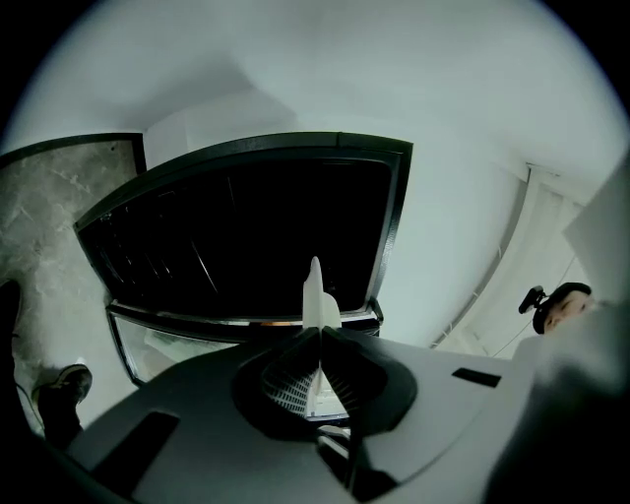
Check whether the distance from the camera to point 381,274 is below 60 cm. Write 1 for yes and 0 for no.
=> 1
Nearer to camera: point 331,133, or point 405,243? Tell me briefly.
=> Point 331,133 sits closer.
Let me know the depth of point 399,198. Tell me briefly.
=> Somewhere near 20.1 cm.
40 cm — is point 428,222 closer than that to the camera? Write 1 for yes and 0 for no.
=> 0
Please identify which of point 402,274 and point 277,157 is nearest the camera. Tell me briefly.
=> Point 277,157 is nearer the lens.
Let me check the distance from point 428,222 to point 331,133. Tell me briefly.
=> I get 91.4 cm.
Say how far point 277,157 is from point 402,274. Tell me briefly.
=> ~107.6 cm
